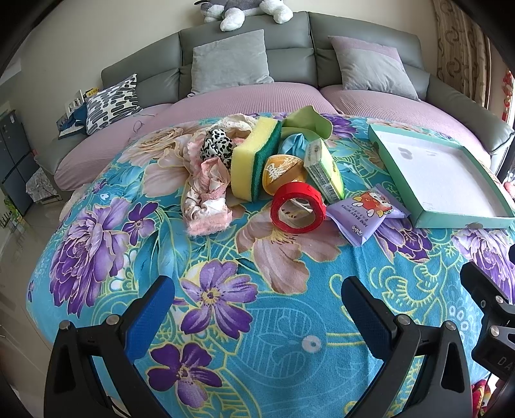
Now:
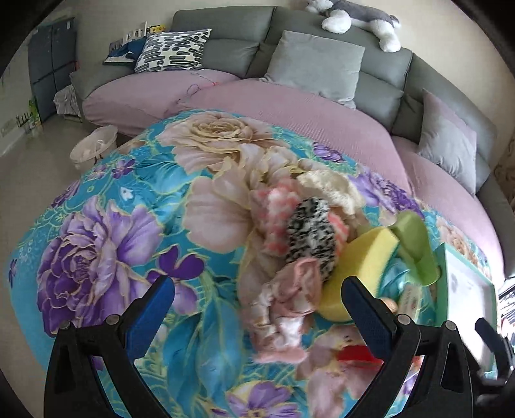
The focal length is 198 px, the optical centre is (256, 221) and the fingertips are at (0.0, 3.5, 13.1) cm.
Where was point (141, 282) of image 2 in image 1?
[119, 234]
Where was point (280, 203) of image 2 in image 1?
[196, 147]
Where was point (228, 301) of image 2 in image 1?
[176, 217]
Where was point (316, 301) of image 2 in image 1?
[225, 180]
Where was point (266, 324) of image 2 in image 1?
[192, 207]
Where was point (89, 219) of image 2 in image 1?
[82, 220]
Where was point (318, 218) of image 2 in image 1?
[216, 138]
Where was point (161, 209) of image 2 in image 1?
[128, 193]
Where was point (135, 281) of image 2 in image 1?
[115, 235]
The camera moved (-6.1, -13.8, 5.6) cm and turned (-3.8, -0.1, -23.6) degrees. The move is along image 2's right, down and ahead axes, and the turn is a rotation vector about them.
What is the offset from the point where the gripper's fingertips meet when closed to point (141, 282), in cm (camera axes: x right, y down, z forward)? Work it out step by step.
In image 1: (119, 234)
Lens distortion: too large to triangulate
Depth by eye ≈ 17.0 cm
Right of the camera ≈ -11.8 cm
Down from the camera ≈ 6.3 cm
From the fingertips = (right, down, depth) - fingertips = (-11.8, 6.3, 17.0) - (0.0, 3.5, 13.1) = (-11.8, 2.8, 3.9) cm
Would closing now pinch that exact spot? no
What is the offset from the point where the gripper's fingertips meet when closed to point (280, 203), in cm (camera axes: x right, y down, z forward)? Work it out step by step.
In image 1: (196, 147)
Lens distortion: too large to triangulate
Depth by eye ≈ 21.0 cm
Right of the camera = (x - centre x) · depth / focal length = (280 - 256) · 21.0 / 198 = 2.5 cm
Down from the camera = (y - centre y) · depth / focal length = (203 - 221) · 21.0 / 198 = -1.9 cm
From the fingertips = (right, down, depth) - fingertips = (2.5, -1.9, 21.0) - (0.0, 3.5, 13.1) = (2.5, -5.4, 7.9) cm
Would closing now pinch that exact spot? no
